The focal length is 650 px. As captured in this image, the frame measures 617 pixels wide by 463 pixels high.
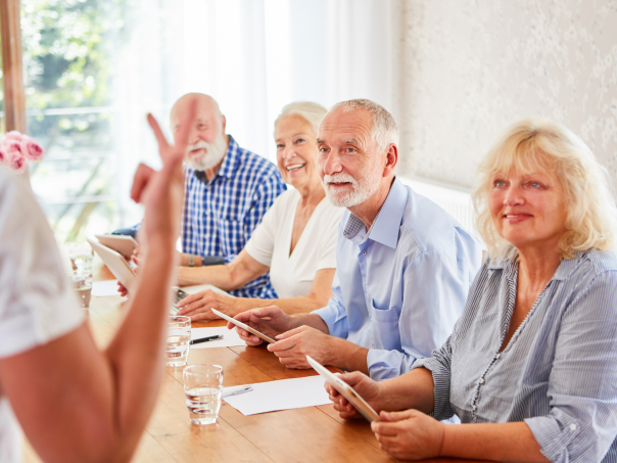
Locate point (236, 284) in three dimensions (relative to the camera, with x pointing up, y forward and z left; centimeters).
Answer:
(-23, 279, 31)

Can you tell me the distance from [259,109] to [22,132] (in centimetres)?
163

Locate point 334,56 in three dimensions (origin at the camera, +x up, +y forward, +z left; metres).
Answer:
(1.25, 4.66, -0.19)

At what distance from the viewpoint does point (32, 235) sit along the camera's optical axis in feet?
1.74

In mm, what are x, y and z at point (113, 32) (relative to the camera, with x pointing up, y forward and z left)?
(1374, 4500, 1342)

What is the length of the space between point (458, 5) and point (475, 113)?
2.24 ft

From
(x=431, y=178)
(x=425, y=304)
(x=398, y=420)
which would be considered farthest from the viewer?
(x=431, y=178)

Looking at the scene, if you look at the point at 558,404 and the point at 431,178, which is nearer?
the point at 558,404

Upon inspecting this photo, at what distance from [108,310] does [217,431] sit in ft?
3.80

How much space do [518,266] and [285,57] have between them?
11.7 feet

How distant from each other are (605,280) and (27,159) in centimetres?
225

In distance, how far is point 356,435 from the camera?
1239mm

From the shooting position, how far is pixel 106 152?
183 inches

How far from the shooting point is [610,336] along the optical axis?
1.17m

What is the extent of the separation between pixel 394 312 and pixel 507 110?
219 centimetres

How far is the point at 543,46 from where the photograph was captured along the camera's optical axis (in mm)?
3283

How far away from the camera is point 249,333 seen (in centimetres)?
180

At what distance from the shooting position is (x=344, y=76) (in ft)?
15.2

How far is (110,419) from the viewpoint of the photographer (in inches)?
21.6

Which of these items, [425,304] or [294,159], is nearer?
[425,304]

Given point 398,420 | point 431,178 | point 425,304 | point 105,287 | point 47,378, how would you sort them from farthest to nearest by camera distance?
point 431,178 → point 105,287 → point 425,304 → point 398,420 → point 47,378

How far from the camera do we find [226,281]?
2.76 metres
